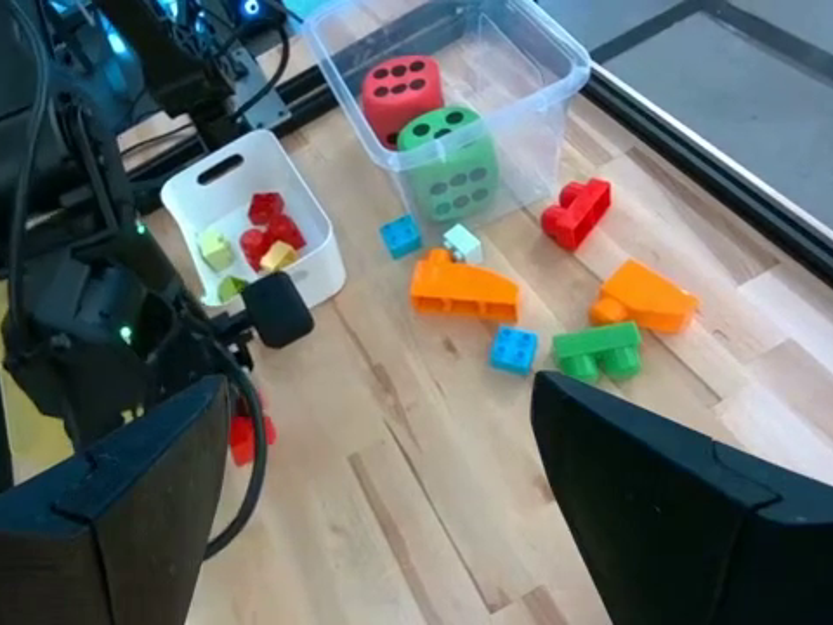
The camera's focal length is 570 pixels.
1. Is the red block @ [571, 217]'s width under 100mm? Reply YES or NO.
YES
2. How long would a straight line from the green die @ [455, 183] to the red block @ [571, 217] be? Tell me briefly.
114mm
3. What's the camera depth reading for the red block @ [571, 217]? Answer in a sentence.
It's about 504mm away.
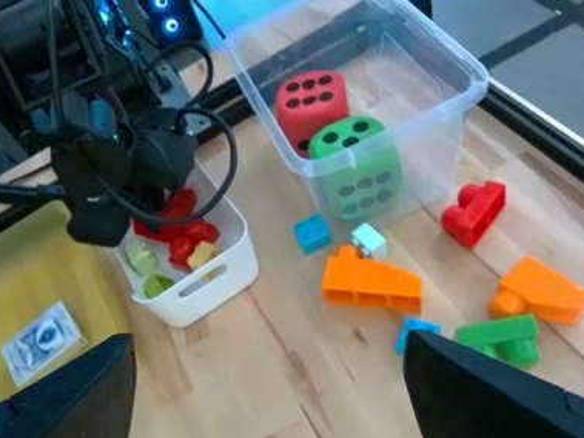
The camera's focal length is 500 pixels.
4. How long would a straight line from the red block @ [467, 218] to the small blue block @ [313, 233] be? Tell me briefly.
154mm
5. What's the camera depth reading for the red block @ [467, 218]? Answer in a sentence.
It's about 489mm away.
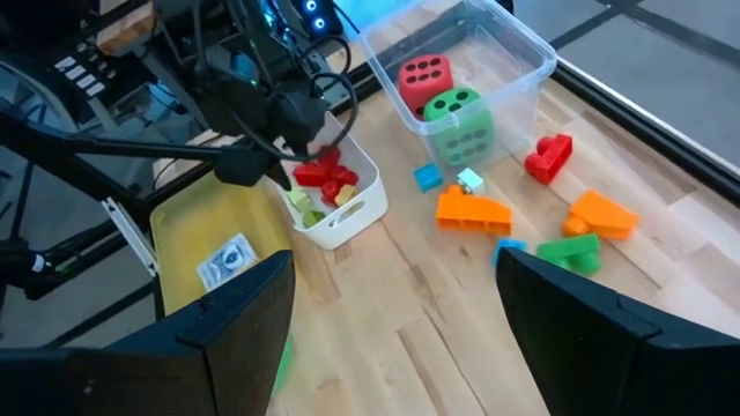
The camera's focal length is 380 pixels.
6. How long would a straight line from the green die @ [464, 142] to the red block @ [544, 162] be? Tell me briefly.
112mm
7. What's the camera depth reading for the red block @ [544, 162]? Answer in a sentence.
It's about 487mm away.
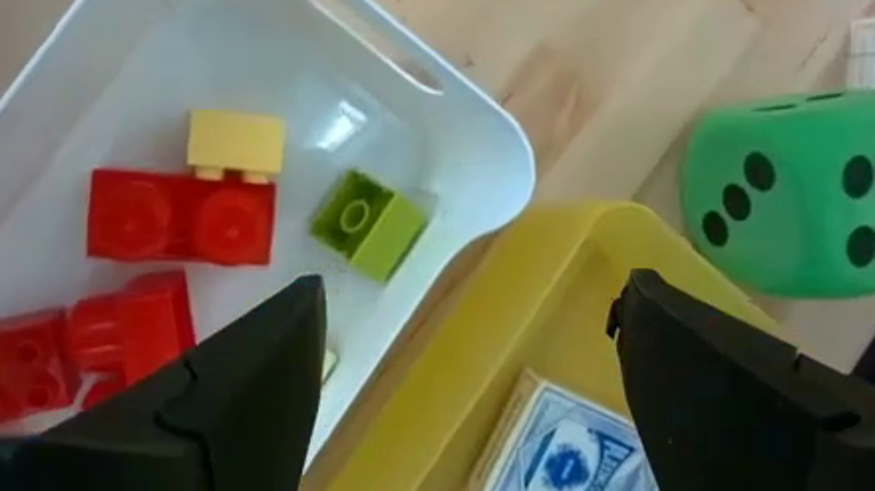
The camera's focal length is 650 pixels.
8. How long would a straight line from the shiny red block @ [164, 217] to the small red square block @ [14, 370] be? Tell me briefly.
75mm
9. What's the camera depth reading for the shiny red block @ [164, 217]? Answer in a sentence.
It's about 211mm away.
